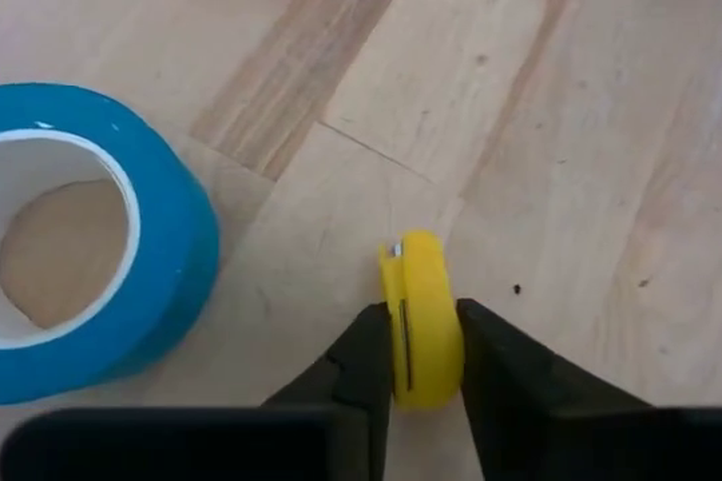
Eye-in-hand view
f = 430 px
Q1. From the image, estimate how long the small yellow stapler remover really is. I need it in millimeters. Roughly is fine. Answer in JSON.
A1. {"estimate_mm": 39}

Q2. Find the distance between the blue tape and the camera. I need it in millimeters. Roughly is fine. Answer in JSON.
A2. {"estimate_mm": 102}

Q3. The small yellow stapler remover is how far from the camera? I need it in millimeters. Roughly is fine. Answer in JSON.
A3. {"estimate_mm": 93}

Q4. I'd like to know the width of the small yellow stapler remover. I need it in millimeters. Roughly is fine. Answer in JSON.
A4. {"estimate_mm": 14}

